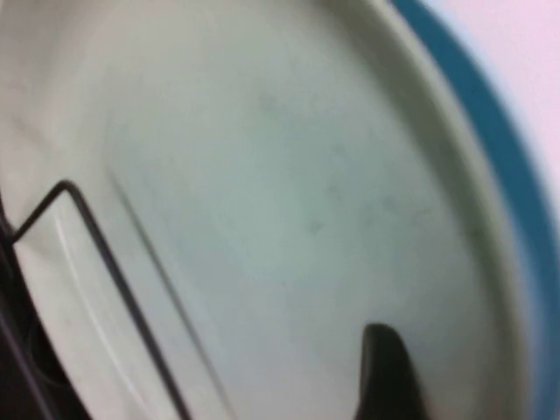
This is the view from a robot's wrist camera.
Compute the depth of the surface at column 392, row 406 in camera coordinates. Report lengths in mm. Format: JSON
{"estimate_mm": 81}

How far off is the surface at column 373, row 382 from whoever took this picture? Report lengths in mm. Format: JSON
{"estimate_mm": 87}

I need to know if the surface at column 395, row 391 is closer than 200 mm to the camera. Format: JSON
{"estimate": true}

100 mm — is the surface at column 411, row 393 closer than that to the camera? Format: JSON
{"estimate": true}

